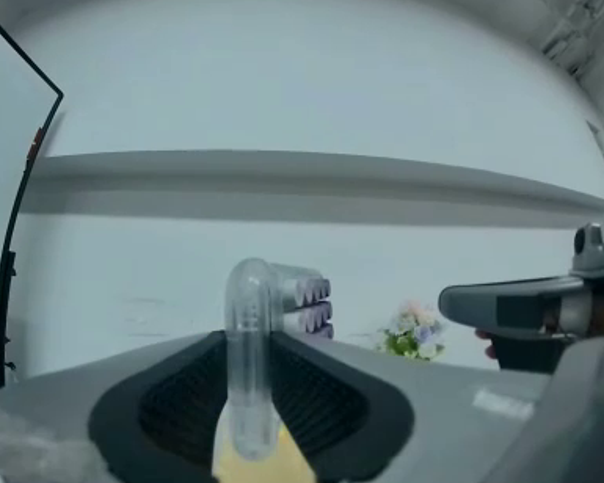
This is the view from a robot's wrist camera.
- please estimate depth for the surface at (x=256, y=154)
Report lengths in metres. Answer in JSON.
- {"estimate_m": 0.588}
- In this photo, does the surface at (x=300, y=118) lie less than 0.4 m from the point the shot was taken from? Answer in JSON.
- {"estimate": false}
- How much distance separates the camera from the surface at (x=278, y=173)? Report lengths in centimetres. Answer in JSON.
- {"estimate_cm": 70.0}
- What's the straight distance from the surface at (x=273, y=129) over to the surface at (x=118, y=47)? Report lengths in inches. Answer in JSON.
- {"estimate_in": 31.1}
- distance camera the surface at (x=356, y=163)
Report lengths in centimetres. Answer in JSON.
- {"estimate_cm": 67.2}
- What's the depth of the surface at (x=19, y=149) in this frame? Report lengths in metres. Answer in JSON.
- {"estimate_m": 0.318}
